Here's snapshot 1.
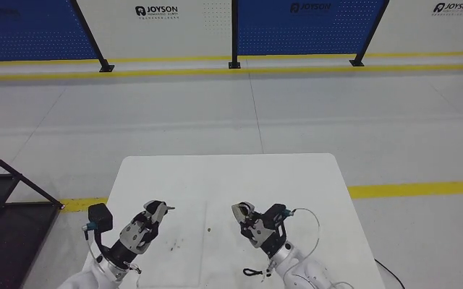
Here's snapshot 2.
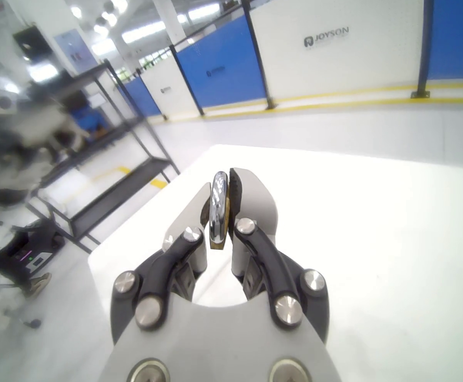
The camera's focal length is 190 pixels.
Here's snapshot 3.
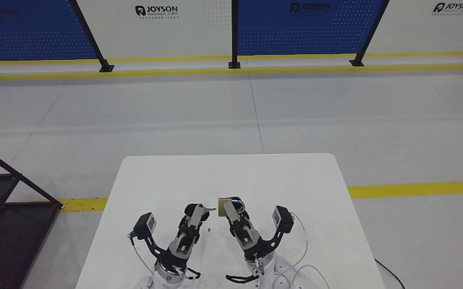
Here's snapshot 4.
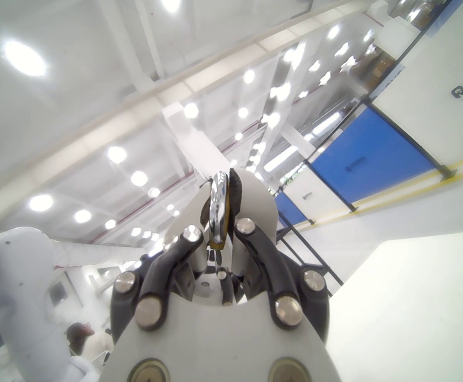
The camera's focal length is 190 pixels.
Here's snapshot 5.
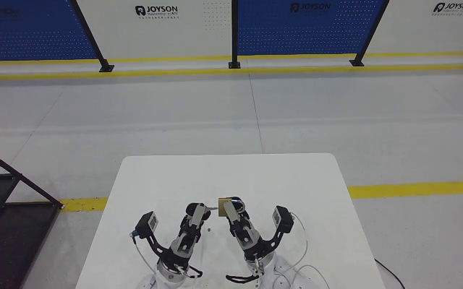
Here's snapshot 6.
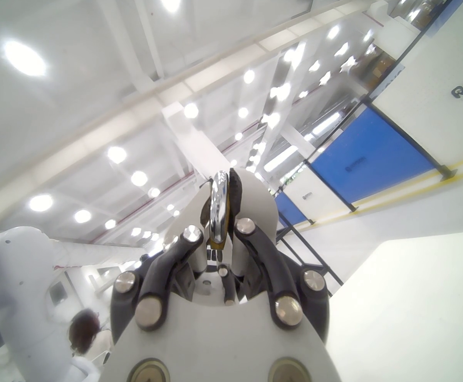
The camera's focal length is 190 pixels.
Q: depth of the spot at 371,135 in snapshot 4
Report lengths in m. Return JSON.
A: {"estimate_m": 2.12}
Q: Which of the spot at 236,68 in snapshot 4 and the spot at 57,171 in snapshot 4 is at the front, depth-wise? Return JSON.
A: {"estimate": "spot at 57,171 in snapshot 4"}
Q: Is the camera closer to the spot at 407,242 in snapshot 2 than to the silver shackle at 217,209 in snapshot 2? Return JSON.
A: {"estimate": false}
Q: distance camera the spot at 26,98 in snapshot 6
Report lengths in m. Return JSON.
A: {"estimate_m": 2.01}
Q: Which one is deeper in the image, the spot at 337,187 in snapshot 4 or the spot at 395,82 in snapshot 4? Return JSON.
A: {"estimate": "spot at 337,187 in snapshot 4"}
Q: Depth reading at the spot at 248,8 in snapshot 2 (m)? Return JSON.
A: {"estimate_m": 1.76}
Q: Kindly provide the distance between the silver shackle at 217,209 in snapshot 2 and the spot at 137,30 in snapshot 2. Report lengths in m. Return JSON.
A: {"estimate_m": 5.58}
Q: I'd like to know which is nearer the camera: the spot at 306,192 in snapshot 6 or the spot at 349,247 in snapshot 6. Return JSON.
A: {"estimate": "spot at 349,247 in snapshot 6"}
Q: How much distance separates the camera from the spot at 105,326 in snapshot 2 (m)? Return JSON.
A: {"estimate_m": 0.91}
